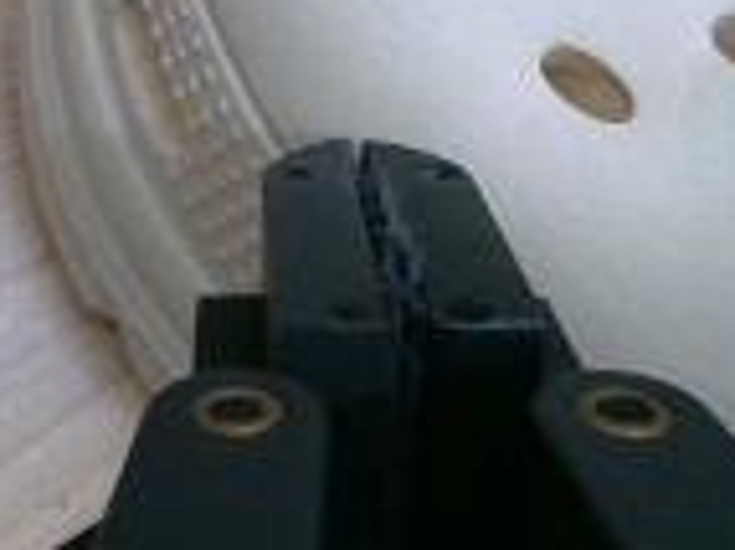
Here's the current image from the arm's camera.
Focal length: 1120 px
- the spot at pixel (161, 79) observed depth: 10.8 centimetres
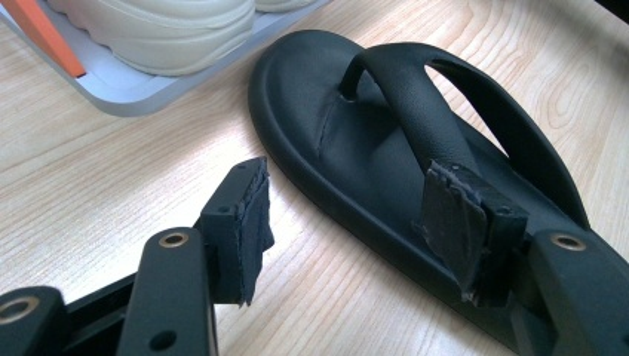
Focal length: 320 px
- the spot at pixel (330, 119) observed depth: 19.2 centimetres
